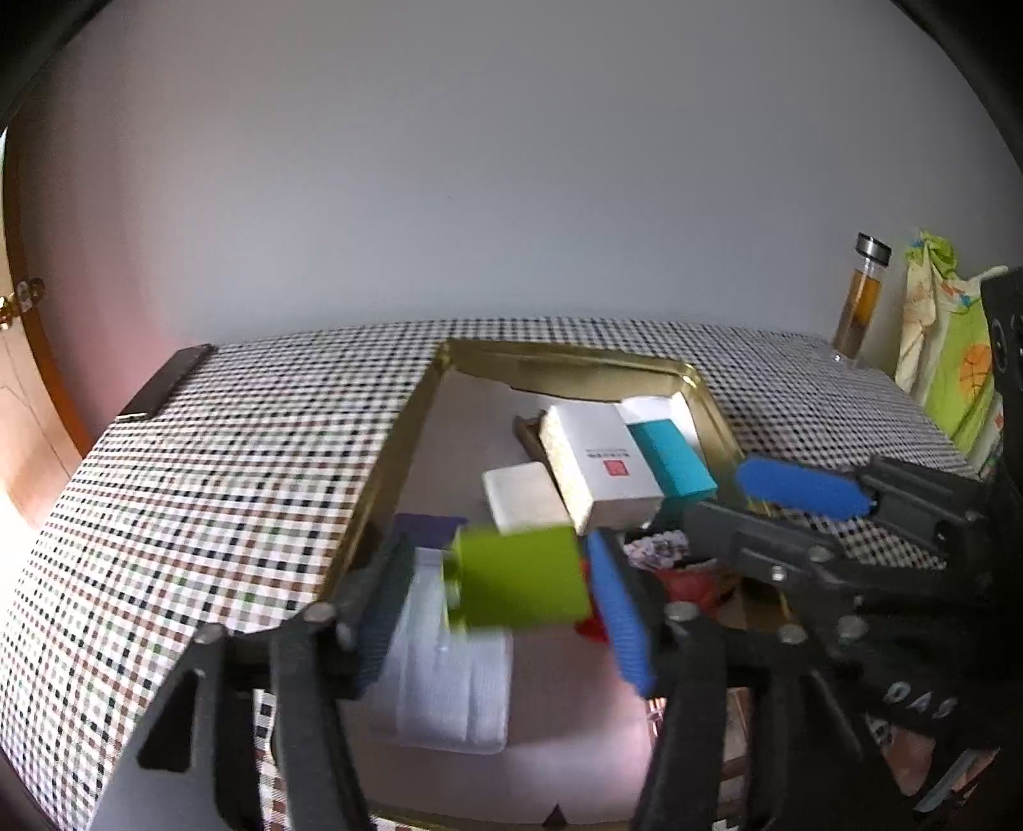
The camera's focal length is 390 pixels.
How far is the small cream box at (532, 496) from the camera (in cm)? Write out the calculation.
Actual span: about 3.7 cm
Edges: (487, 505), (557, 492)
Span in pixels = sqrt((557 - 487)^2 + (505 - 492)^2) = 71 px
Distance = focal length * actual span / span in pixels = 390 * 3.7 / 71 = 20.3 cm
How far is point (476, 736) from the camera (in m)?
0.109
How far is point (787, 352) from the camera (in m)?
0.445
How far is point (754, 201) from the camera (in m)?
0.375
